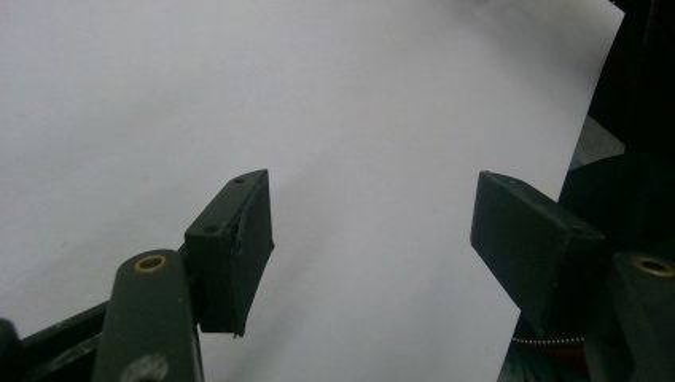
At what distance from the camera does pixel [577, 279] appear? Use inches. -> around 2.8 inches
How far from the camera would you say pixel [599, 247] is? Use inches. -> around 2.7 inches
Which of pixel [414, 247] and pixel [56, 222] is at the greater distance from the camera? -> pixel [414, 247]
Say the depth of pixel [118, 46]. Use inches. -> around 7.3 inches
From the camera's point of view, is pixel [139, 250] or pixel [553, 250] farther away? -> pixel [139, 250]
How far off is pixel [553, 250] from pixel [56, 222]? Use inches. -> around 6.9 inches
